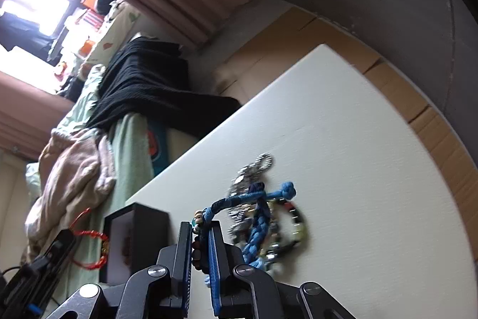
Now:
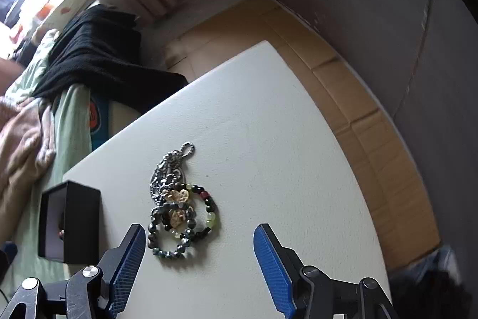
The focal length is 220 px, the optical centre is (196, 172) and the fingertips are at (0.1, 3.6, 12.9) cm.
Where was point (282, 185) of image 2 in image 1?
[369, 185]
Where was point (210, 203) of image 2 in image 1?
[297, 213]
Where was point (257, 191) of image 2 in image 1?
[344, 195]
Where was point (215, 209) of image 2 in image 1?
[302, 219]
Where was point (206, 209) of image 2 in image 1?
[292, 221]
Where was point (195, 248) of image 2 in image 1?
[282, 264]
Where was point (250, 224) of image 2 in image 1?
[340, 231]
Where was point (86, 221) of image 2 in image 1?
[154, 245]
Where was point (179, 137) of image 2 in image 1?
[253, 150]
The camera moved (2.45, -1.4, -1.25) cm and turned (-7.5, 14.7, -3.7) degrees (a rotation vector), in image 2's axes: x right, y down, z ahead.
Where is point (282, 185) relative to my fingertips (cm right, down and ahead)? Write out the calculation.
Same point in image 1: (369, 185)
Lens distortion: too large to triangulate
Depth by eye ≈ 18.0 cm
Right of the camera ≈ 7.4 cm
Down from the camera ≈ 1.1 cm
Offset = (right, down, depth) - fingertips = (7.4, 1.1, 18.0) - (0.1, 3.6, 12.9) = (7.3, -2.5, 5.1) cm
Between the fingers? no
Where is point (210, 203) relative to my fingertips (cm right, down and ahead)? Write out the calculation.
Same point in image 1: (297, 213)
Lens distortion: too large to triangulate
Depth by eye ≈ 21.0 cm
Right of the camera = (x - centre x) * depth / focal length = (210 - 196) * 21.0 / 220 = 1.3 cm
Down from the camera = (y - centre y) * depth / focal length = (203 - 172) * 21.0 / 220 = 3.0 cm
Offset = (right, down, depth) - fingertips = (1.3, 3.0, 21.0) - (0.1, 3.6, 12.9) = (1.2, -0.6, 8.1) cm
Between the fingers? no
